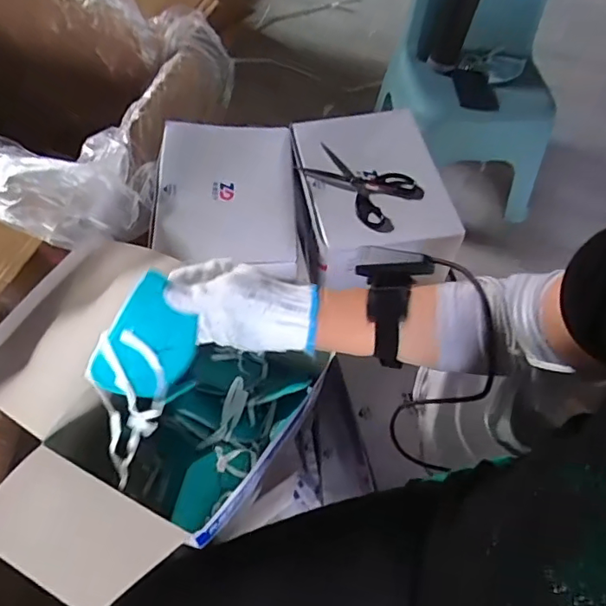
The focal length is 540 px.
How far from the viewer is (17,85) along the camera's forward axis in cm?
116.0

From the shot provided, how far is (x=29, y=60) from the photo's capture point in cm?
108.9

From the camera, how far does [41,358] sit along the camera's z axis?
61.9 cm

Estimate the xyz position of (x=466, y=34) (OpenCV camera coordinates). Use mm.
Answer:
(437, -721, 1471)

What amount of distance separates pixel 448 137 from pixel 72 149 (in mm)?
909

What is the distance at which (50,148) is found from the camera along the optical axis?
1283 mm

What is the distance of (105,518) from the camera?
0.509m

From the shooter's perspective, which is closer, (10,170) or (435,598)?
(435,598)

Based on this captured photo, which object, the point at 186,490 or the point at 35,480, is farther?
the point at 186,490

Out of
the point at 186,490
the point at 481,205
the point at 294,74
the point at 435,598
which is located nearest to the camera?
the point at 435,598

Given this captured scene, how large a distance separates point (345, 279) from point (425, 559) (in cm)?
38.9

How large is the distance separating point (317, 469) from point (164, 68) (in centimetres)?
73.6

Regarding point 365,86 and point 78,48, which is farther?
point 365,86

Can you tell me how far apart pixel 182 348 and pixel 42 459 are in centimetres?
18.0

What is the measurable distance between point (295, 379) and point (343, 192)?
0.282 meters

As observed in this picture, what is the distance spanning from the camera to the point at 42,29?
0.998 m

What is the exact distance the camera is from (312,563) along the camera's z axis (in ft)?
1.751

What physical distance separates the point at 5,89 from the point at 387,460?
1115 millimetres

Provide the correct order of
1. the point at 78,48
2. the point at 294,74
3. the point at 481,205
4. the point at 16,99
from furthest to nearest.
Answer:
the point at 294,74, the point at 481,205, the point at 16,99, the point at 78,48

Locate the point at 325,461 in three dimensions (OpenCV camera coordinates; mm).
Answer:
(38, 274, 931)

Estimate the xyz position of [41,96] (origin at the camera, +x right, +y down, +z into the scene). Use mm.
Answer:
(-574, -452, 1166)

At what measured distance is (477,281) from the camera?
1.592 ft

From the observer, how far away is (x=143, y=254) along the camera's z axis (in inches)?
27.58
